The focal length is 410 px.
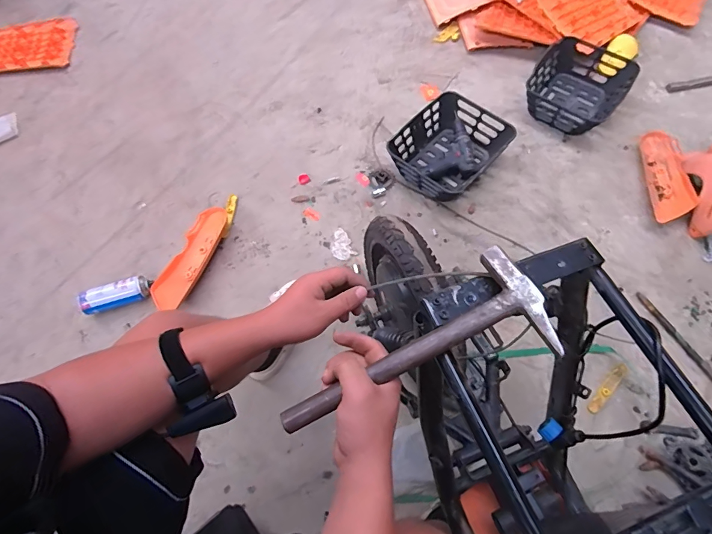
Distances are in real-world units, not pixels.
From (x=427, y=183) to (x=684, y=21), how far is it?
1.417m

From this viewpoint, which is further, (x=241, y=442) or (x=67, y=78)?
(x=67, y=78)

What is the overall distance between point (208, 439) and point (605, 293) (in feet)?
3.001

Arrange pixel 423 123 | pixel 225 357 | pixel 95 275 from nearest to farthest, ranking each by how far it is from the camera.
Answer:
pixel 225 357 < pixel 95 275 < pixel 423 123

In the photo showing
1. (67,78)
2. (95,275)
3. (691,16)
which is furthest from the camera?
(691,16)

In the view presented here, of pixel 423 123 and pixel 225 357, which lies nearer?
pixel 225 357

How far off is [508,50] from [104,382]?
1.707 m

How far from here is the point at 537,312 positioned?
378 millimetres

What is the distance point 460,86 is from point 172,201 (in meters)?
1.097

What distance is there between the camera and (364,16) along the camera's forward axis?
1.697 m

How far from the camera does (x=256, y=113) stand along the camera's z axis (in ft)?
4.695

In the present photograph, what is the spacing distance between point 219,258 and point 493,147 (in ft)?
3.011

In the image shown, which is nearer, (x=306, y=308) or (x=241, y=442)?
(x=306, y=308)

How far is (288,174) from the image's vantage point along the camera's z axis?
130.5cm

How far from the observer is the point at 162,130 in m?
1.389

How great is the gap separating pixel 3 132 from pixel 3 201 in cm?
26.0

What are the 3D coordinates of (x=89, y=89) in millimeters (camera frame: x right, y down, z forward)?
(-952, -632, 1449)

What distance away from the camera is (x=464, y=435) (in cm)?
68.2

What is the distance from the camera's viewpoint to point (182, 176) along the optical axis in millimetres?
1301

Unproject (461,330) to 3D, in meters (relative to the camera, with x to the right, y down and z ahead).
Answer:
(0.103, 0.062, 0.395)

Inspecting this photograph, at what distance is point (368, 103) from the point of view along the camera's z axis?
57.53 inches

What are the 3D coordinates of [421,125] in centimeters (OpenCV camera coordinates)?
(21.0, -45.3, 130.5)

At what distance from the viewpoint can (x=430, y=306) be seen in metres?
0.420
